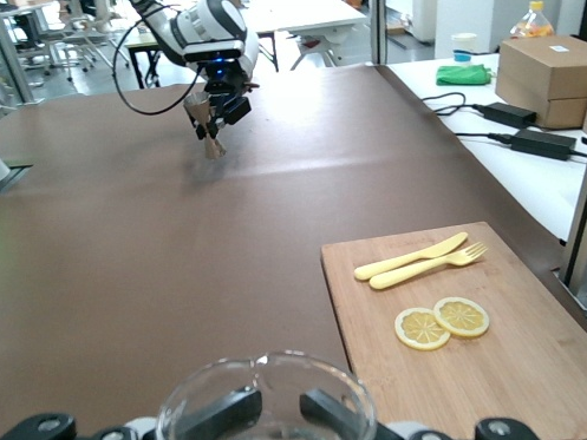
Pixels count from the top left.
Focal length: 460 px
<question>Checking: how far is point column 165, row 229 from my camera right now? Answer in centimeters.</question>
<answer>It's about 74.1 centimeters away.</answer>
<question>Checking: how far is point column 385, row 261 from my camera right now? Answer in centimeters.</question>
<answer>It's about 56.6 centimeters away.</answer>
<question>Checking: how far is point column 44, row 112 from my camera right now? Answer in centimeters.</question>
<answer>It's about 141.1 centimeters away.</answer>
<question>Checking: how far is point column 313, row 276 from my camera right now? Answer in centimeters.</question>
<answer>It's about 59.7 centimeters away.</answer>
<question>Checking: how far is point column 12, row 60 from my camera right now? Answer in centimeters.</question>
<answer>It's about 145.3 centimeters away.</answer>
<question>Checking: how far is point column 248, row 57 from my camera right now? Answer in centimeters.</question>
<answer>It's about 96.8 centimeters away.</answer>
